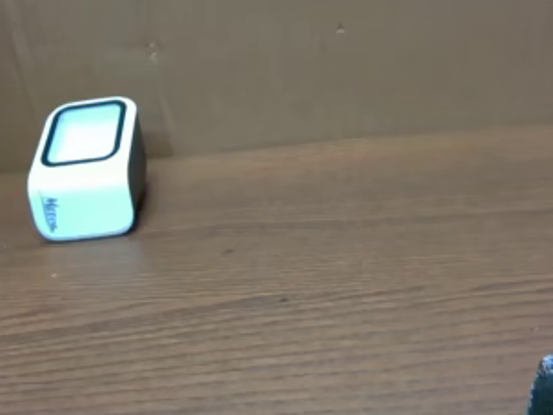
Question: The spot at <370, 395> is how far from the spot at <270, 139>?
A: 363 millimetres
B: 171 millimetres
Answer: A: 363 millimetres

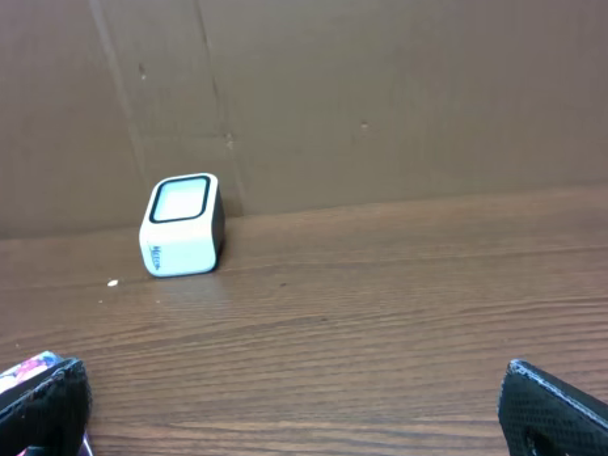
Question: The spot at <273, 231> is how far from the spot at <273, 321>?
A: 362 millimetres
B: 112 millimetres
C: 202 millimetres
Answer: C: 202 millimetres

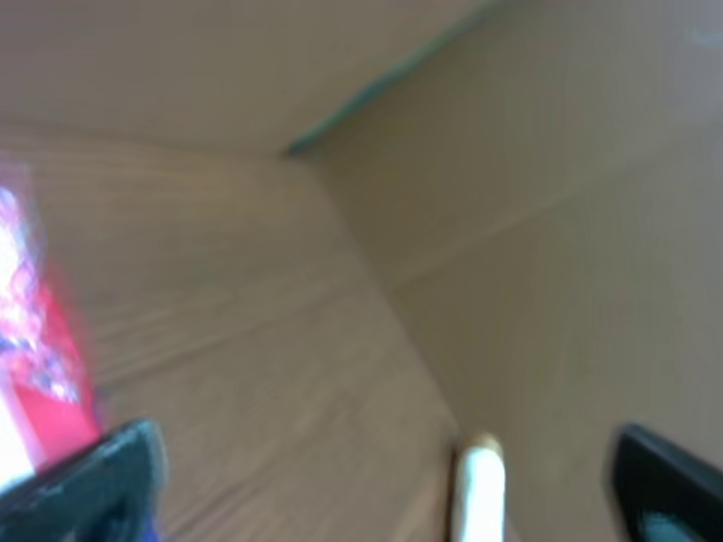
Question: The spot at <124, 220> is how far from the spot at <170, 104>?
A: 155 millimetres
B: 56 millimetres
C: 93 millimetres
D: 33 millimetres
Answer: C: 93 millimetres

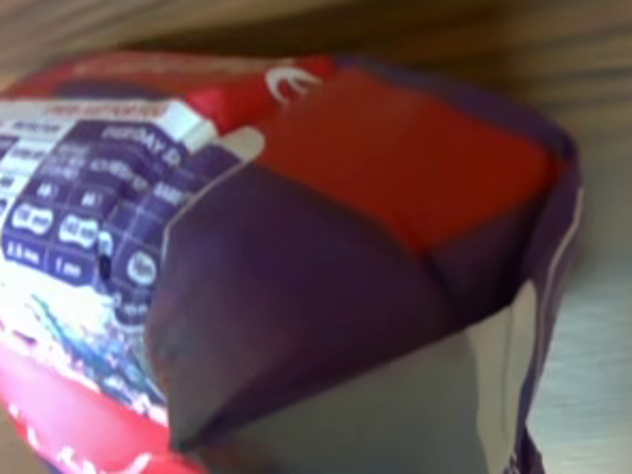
Question: The spot at <361, 48> is how far from the spot at <370, 203>?
A: 64 millimetres
B: 29 millimetres
Answer: A: 64 millimetres

